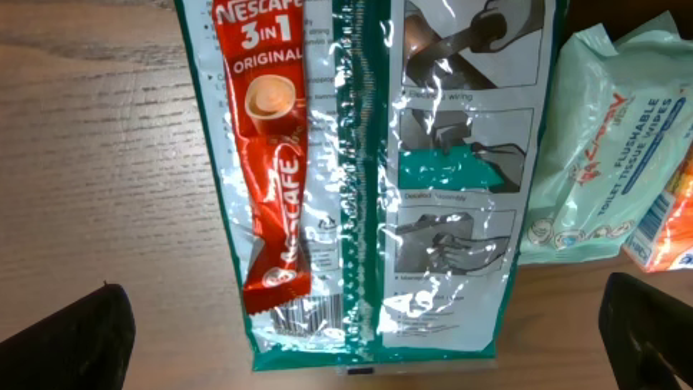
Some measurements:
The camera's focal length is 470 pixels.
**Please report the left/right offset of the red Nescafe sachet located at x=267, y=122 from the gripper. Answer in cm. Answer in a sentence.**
Seen from the wrist camera, the red Nescafe sachet located at x=267, y=122 is offset from the fingertips by 3.3 cm to the left.

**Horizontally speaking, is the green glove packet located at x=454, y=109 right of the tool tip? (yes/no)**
Yes

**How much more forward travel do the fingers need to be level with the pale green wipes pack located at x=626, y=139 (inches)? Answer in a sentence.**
The along-axis distance from the fingertips to the pale green wipes pack located at x=626, y=139 works out to 3.8 in.

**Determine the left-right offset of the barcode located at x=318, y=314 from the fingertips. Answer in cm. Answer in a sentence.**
For the fingers to line up with the barcode located at x=318, y=314, the hand should shift 2.0 cm to the left.

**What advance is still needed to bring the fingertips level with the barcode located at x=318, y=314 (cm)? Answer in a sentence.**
The along-axis distance from the fingertips to the barcode located at x=318, y=314 works out to 10.7 cm.

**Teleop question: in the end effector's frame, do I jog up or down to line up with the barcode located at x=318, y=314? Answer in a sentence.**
To aim directly at the barcode located at x=318, y=314, the end effector must shift, in its own frame, down.

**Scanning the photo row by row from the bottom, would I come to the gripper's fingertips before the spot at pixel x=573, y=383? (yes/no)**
No.

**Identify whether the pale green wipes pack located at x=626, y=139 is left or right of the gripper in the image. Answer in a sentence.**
To reach the pale green wipes pack located at x=626, y=139, the hand has to go right.

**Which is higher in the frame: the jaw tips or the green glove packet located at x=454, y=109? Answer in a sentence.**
The green glove packet located at x=454, y=109 is higher in the frame.

